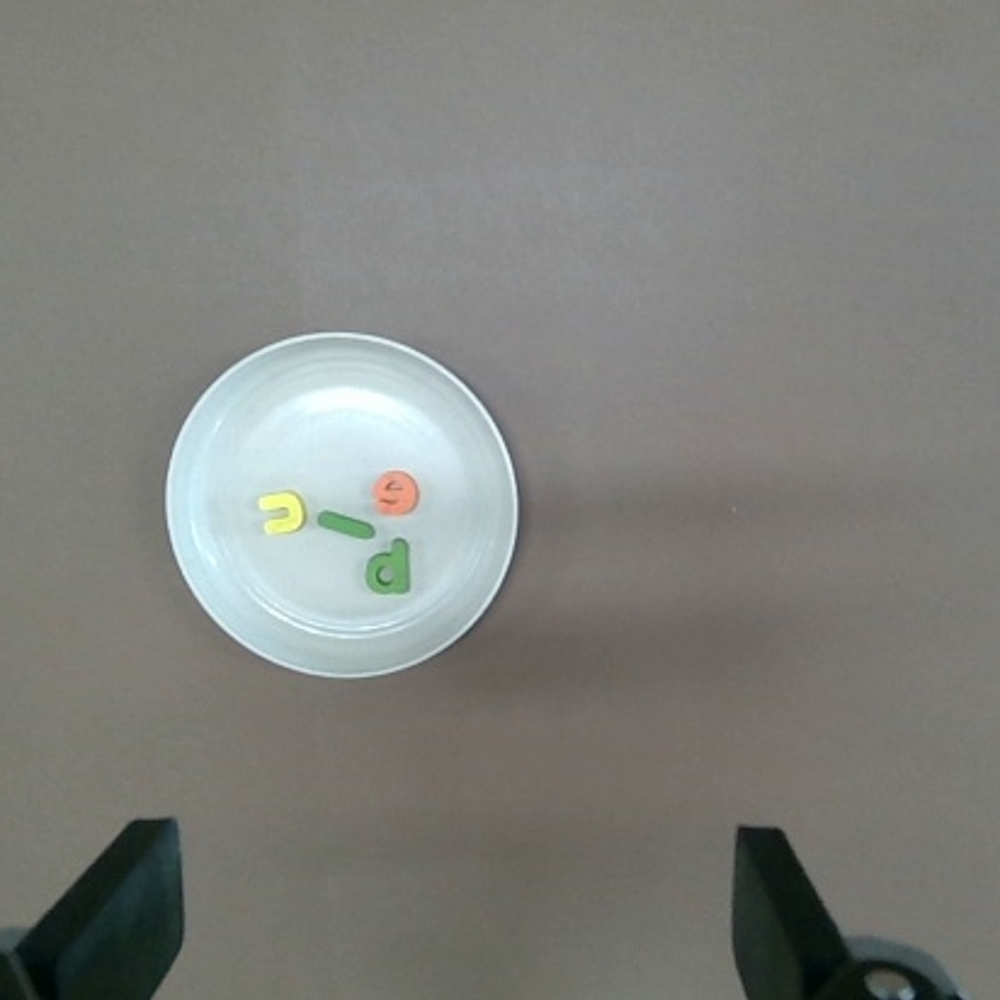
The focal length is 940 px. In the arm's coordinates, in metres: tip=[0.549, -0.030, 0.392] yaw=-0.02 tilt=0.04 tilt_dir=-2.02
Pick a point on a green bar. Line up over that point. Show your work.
Green bar: pixel (336, 523)
Spot straight below the gripper: (512, 511)
Gap right in the image ≈ -0.104 m
Gap up in the image ≈ -0.008 m
Image right, in the arm's axes = (cos(yaw), sin(yaw)) = (cos(-0.02), sin(-0.02)) = (1.000, -0.020)
Image up, in the arm's axes = (-sin(yaw), cos(yaw)) = (0.020, 1.000)
Move = gap right × image right + gap up × image up = -0.104 × (1.000, -0.020) + (-0.008) × (0.020, 1.000) = (-0.104, -0.006) m
New position = tip + move = (0.549, -0.030) + (-0.104, -0.006) = (0.445, -0.036) m
Distance to move = √((-0.104)² + (-0.006)²) = 0.104 m
Lined up already (within 0.02 m)? 0.104 ≥ 0.02, so no
